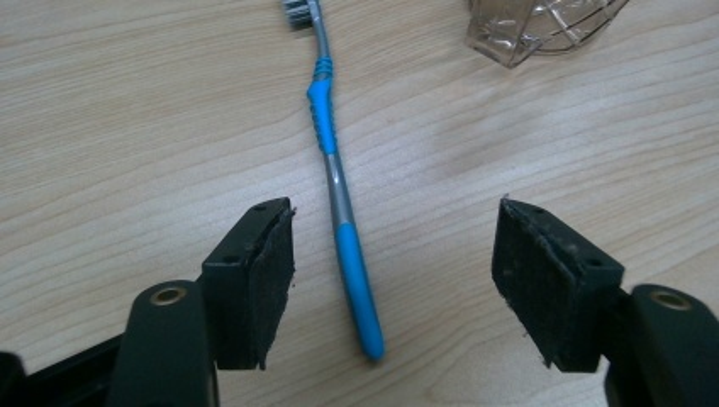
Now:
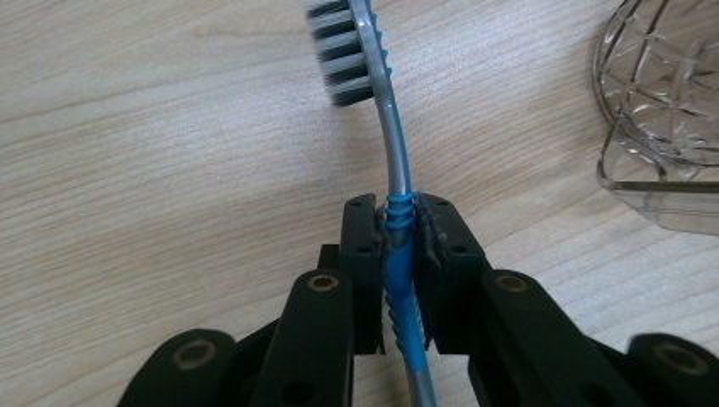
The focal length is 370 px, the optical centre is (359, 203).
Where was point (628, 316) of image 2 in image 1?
[508, 153]
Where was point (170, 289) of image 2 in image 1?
[150, 133]
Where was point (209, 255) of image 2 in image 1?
[183, 111]
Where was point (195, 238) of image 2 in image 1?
[175, 101]
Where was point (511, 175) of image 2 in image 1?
[410, 61]
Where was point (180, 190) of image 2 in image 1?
[170, 72]
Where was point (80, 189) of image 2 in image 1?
[101, 72]
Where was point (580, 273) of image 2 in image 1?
[467, 123]
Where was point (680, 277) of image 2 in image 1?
[549, 126]
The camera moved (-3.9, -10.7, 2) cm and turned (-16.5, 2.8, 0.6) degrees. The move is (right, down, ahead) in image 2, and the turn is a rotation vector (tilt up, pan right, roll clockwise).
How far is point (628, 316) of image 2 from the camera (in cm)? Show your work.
Match in image 1: (508, 153)
Lens distortion: small
Corrected for the turn = (508, 153) rotated by (16.5, -2.8, -0.6) degrees = (498, 37)
Disparity in y = 37 - 316 = -279 px
Pixels from centre = 37 - 203 = -166 px
Depth = (focal length * move down - pixels from centre * move ahead) / disparity = (370 * (-10.7) - (-166) * 2) / (-279) = (-3959 - (-332)) / (-279) = -3627 / (-279) = 13.0 cm
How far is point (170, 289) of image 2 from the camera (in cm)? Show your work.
Match in image 1: (150, 133)
Lens distortion: small
Corrected for the turn = (150, 133) rotated by (16.5, -2.8, -0.6) degrees = (100, 11)
Disparity in y = 11 - 289 = -278 px
Pixels from centre = 11 - 203 = -192 px
Depth = (focal length * move down - pixels from centre * move ahead) / disparity = (370 * (-10.7) - (-192) * 2) / (-278) = (-3959 - (-384)) / (-278) = -3575 / (-278) = 12.9 cm
